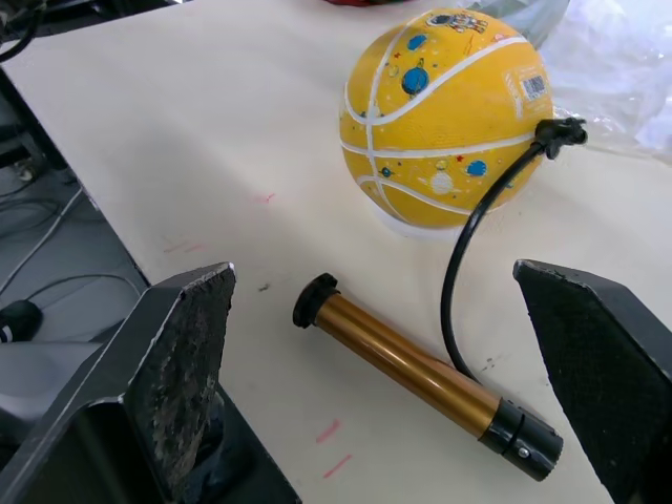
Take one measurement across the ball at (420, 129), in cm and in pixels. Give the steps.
Physical size ≈ 16.1 cm
Edges: (366, 194), (508, 26)
Apparent size = √((508 − 366)² + (194 − 26)²) = 220 px
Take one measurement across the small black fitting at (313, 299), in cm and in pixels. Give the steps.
Physical size ≈ 4.3 cm
Edges: (294, 322), (333, 278)
Apparent size = √((333 − 294)² + (322 − 278)²) = 59 px
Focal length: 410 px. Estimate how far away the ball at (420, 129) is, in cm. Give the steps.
Depth = focal length × physical size ÷ apparent size = 410 × 16.1 ÷ 220 = 30.0 cm
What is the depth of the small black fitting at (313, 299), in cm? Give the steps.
Depth = focal length × physical size ÷ apparent size = 410 × 4.3 ÷ 59 = 29.9 cm
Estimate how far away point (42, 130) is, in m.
0.522
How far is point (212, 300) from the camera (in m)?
0.086
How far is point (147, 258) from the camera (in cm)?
37.3
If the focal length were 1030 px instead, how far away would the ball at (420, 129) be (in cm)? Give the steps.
Depth = focal length × physical size ÷ apparent size = 1030 × 16.1 ÷ 220 = 75.4 cm
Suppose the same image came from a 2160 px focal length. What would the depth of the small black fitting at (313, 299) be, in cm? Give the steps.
Depth = focal length × physical size ÷ apparent size = 2160 × 4.3 ÷ 59 = 157.4 cm
